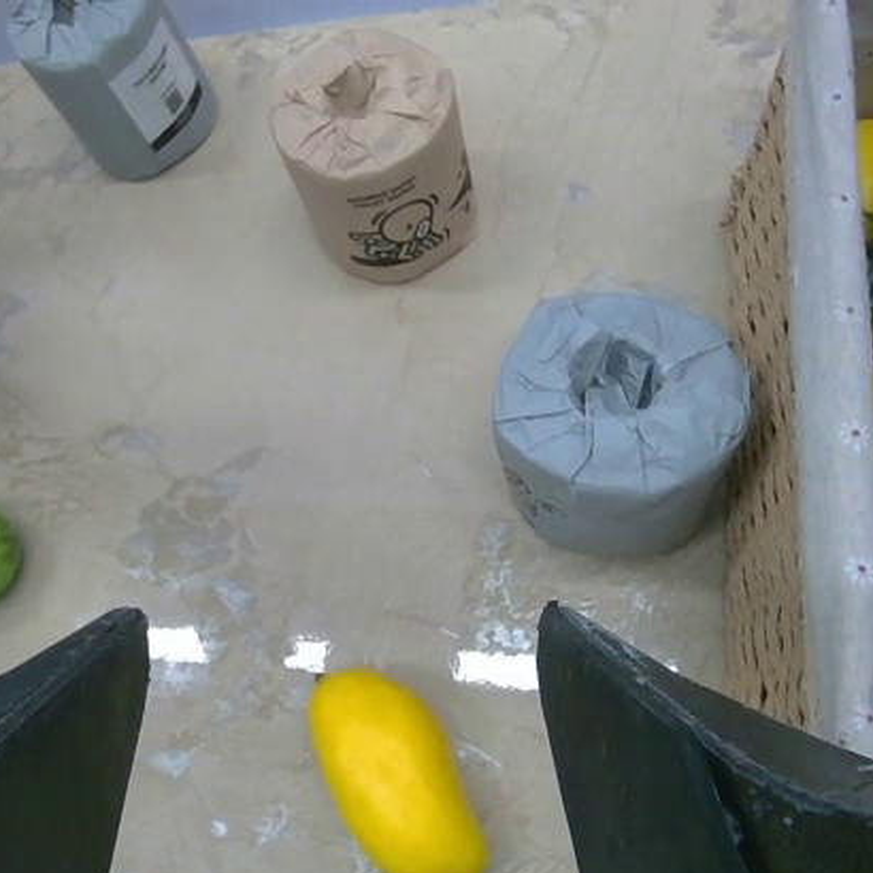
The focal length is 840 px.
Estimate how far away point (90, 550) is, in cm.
54.2
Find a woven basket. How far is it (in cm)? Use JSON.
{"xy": [805, 520], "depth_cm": 28.3}
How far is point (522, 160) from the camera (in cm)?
56.0
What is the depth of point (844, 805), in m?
0.061
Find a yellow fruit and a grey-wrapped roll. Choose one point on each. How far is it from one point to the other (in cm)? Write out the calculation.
Yellow fruit: at (384, 750), depth ≈ 40.5 cm
Grey-wrapped roll: at (620, 409), depth ≈ 37.3 cm
Difference across the image ≈ 19.1 cm
Depth difference = 40.5 - 37.3 = 3.2 cm
Straight-line distance = √(difference across the image² + depth difference²) = √(19.1² + 3.2²) = 19.4 cm
